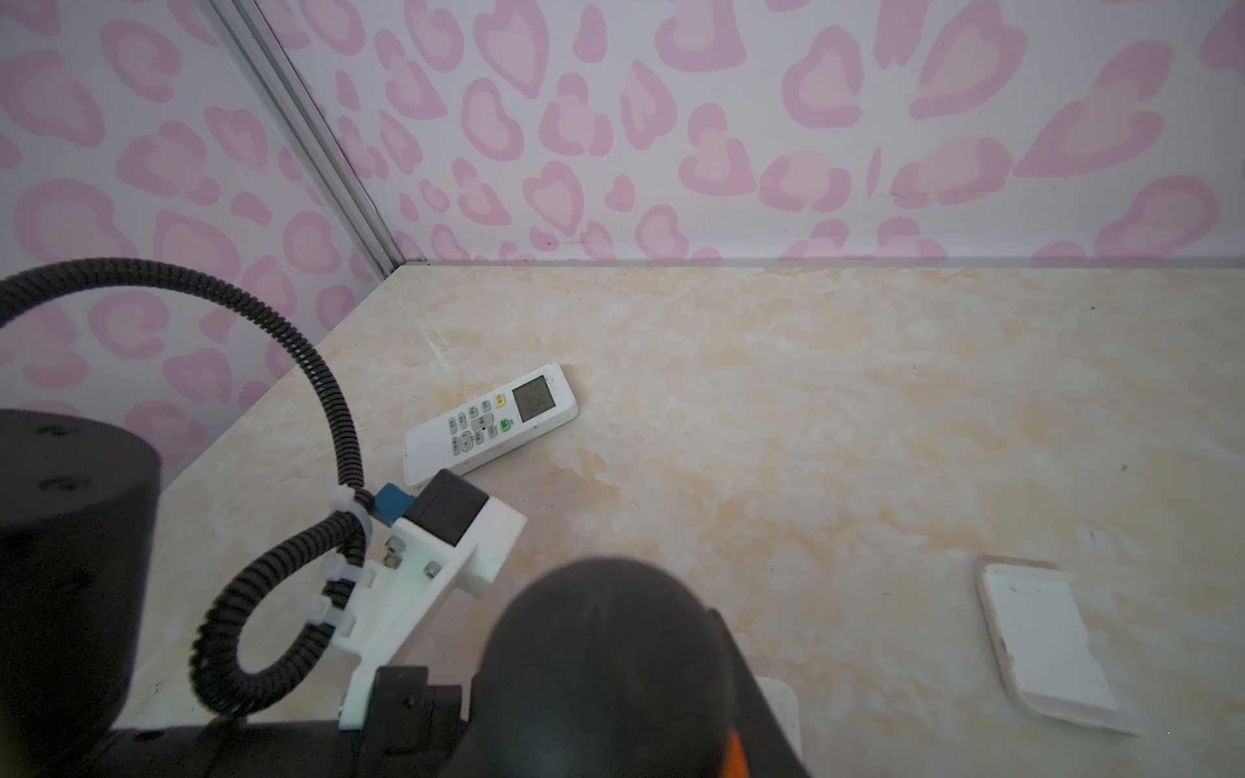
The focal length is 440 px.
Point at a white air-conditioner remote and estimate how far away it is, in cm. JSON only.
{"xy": [464, 439], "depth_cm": 32.0}
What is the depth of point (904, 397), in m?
0.282
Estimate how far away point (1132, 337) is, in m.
0.274
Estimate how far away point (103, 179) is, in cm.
38.7
